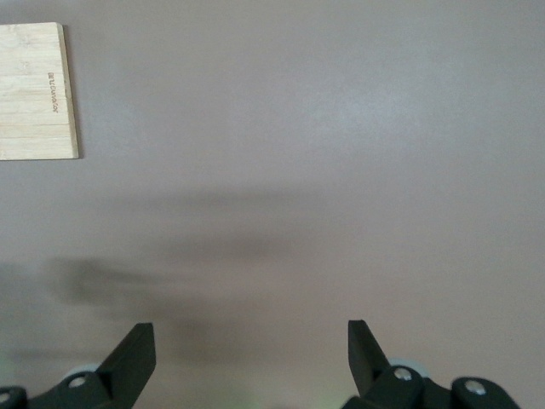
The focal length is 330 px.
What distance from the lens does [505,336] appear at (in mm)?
615

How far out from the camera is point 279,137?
0.59 metres

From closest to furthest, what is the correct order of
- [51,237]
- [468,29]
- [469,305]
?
[468,29]
[469,305]
[51,237]

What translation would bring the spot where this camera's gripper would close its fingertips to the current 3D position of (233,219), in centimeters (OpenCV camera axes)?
(-6.6, -3.4, 45.8)

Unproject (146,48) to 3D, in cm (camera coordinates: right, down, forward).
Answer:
(-22.6, -27.9, 57.8)

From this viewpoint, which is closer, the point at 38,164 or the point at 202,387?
the point at 38,164

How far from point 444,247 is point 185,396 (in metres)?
0.61

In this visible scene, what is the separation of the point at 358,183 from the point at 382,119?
0.12 m

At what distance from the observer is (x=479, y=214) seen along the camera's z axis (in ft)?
1.90

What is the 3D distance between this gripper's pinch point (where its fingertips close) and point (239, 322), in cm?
53.1

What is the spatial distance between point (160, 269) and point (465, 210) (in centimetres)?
58.3

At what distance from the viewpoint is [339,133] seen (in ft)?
1.89

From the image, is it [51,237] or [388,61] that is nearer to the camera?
[388,61]

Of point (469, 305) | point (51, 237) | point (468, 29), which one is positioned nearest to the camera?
point (468, 29)

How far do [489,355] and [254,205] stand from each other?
0.53 metres

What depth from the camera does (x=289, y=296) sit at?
641 mm

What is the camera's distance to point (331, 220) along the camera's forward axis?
60.5 centimetres

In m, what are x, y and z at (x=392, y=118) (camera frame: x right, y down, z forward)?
(0.203, -0.150, 0.562)

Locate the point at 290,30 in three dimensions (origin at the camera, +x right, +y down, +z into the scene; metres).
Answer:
(0.027, -0.295, 0.551)

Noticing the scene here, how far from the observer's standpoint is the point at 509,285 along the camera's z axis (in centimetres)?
59.6

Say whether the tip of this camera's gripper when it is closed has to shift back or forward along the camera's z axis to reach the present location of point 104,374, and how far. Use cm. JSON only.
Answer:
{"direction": "back", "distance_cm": 5.2}

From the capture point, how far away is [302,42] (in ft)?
1.81

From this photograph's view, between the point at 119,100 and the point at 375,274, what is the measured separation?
57.2cm

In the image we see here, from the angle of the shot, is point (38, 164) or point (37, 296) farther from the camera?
point (37, 296)

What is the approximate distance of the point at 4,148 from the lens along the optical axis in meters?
0.62

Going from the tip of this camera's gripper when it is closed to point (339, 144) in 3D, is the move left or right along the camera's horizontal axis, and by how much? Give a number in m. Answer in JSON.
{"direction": "right", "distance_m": 0.124}

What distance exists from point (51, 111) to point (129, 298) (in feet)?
1.28
